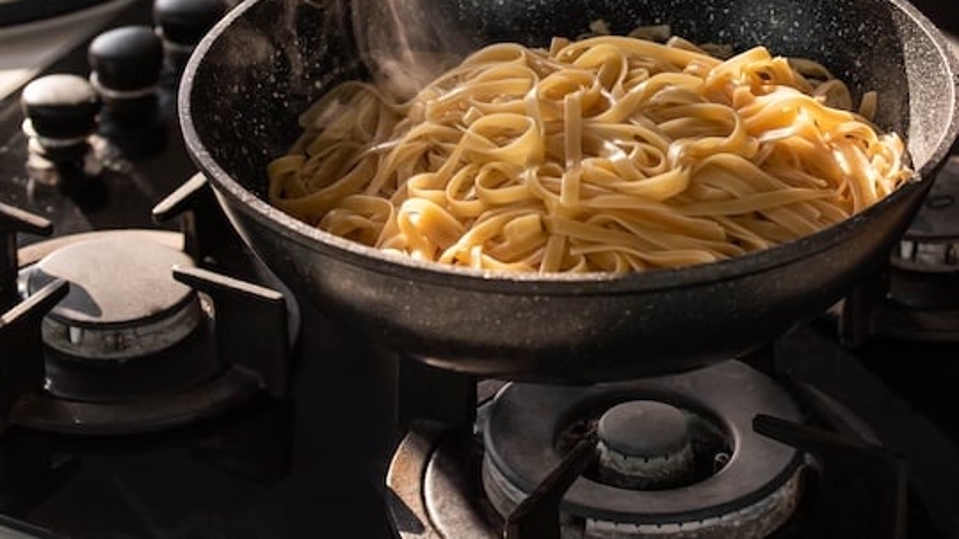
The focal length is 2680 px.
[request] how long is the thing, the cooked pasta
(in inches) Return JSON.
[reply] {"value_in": 9.5}
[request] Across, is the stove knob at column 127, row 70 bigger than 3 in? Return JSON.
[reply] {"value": false}
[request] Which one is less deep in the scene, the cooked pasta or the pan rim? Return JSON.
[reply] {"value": "pan rim"}
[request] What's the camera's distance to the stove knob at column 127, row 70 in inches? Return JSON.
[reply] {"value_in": 46.5}
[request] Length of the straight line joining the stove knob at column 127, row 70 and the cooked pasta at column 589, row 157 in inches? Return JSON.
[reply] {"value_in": 10.4}
